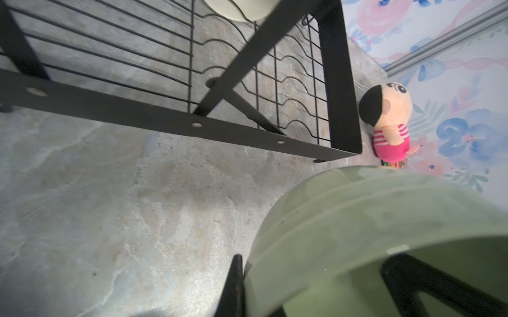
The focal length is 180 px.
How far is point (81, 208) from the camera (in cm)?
14.9
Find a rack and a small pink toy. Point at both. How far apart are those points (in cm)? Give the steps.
Rack: at (90, 51), depth: about 16.8 cm
Small pink toy: at (385, 107), depth: about 38.5 cm
Offset in the image plane: about 44.5 cm
Depth offset = 38.5 - 16.8 = 21.7 cm
Straight-line distance = sqrt(offset in the image plane^2 + depth offset^2) = sqrt(44.5^2 + 21.7^2) = 49.5 cm
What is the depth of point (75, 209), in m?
0.147
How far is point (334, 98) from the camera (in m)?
0.326
